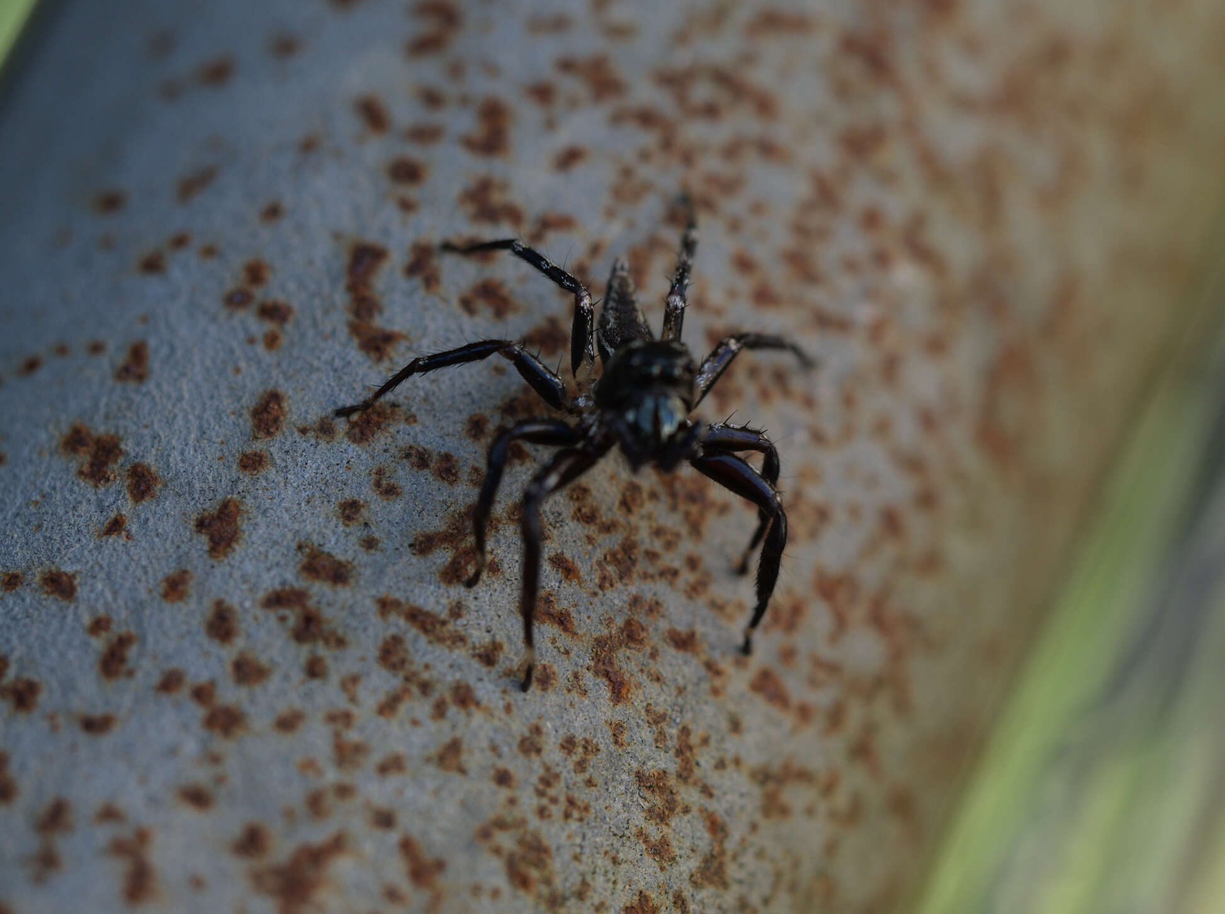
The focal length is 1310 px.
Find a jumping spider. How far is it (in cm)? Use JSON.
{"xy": [622, 414], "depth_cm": 3.7}
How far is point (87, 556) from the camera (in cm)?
2.9
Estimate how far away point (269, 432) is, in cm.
3.0
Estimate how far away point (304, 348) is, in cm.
3.1
